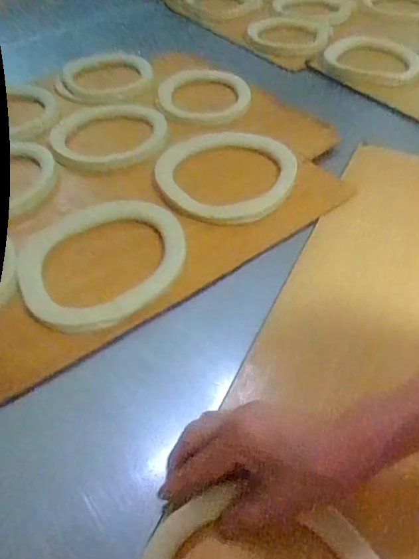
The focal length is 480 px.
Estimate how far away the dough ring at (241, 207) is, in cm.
59.8
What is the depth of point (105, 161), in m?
0.648
